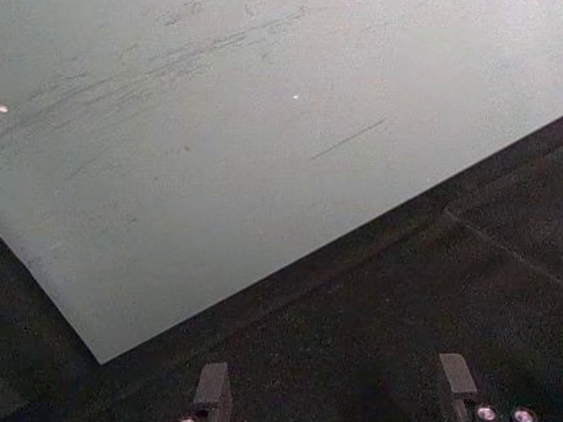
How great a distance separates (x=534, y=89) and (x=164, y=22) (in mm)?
576

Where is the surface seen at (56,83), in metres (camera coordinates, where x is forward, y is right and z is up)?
(0.618, -0.260, 0.149)

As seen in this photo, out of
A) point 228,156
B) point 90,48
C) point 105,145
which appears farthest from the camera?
point 228,156

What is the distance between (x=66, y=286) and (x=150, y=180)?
17.8 centimetres

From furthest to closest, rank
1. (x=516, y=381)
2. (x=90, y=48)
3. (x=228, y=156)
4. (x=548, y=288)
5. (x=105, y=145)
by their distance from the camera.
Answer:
(x=228, y=156), (x=105, y=145), (x=90, y=48), (x=548, y=288), (x=516, y=381)

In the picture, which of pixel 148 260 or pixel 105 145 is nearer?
pixel 105 145

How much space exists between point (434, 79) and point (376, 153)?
13.9 centimetres

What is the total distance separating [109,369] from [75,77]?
358 mm

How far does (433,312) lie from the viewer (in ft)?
1.103

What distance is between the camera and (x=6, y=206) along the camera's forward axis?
65.5cm

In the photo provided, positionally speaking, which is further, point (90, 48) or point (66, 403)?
point (90, 48)

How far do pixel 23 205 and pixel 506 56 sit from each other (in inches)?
27.69

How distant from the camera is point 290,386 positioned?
0.334m

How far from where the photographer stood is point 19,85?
60.8cm

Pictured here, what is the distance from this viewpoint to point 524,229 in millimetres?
362

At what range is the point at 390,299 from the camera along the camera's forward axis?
361 mm

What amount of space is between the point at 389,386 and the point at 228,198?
1.514ft

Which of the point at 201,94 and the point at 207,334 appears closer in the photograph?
the point at 207,334

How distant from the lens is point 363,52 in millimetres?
706

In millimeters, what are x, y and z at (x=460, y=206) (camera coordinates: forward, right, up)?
(410, 141, 3)

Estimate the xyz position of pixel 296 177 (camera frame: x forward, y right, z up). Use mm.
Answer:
(748, 23, 48)

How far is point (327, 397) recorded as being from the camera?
31.6 centimetres

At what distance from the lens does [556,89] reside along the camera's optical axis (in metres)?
0.821
